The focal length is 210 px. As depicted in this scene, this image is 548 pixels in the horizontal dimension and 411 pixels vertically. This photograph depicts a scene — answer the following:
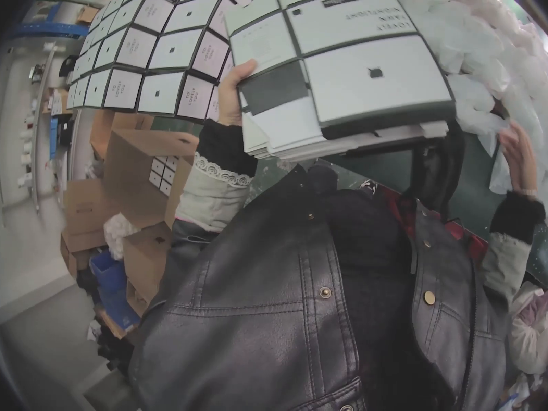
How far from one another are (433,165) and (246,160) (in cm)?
42.9

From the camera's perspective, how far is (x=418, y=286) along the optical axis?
0.493 ft

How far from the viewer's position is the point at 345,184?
3.657ft

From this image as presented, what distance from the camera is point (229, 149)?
262 millimetres

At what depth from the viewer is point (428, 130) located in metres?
0.159

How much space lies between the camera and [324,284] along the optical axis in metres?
0.167

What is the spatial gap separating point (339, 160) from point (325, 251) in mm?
394

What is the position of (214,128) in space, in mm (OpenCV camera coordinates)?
(-78, -100, 255)

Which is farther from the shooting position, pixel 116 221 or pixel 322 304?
pixel 116 221

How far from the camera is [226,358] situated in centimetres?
12.1

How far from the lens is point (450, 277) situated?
16.1 cm

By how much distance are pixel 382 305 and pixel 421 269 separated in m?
0.061

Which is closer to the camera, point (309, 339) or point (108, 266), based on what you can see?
point (309, 339)

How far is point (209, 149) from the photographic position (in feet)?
0.854

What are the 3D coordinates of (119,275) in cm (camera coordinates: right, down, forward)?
(-161.6, 71.4, 166.6)

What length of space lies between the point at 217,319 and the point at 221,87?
0.830ft

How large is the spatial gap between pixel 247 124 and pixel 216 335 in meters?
0.219

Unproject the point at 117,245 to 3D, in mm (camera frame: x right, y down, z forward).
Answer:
(-1484, 365, 1564)

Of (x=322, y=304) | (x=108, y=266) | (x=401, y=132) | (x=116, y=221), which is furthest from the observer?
(x=108, y=266)

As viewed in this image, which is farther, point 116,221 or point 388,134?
point 116,221

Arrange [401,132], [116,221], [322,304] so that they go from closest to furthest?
[322,304], [401,132], [116,221]

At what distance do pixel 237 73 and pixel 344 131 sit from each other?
145 mm

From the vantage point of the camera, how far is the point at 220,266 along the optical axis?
0.622ft
